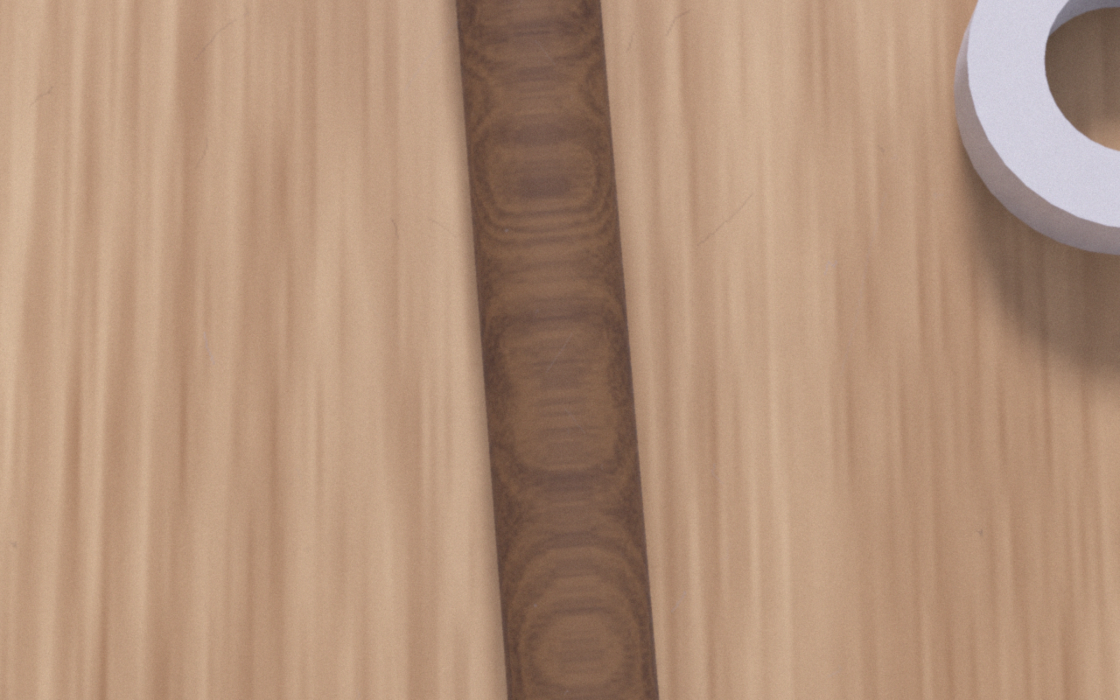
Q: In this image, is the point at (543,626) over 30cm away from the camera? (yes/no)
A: yes
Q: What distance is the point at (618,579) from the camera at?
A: About 50.8cm.
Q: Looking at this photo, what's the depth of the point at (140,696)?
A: 52.8cm from the camera.
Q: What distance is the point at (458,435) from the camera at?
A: 53.7cm or so.
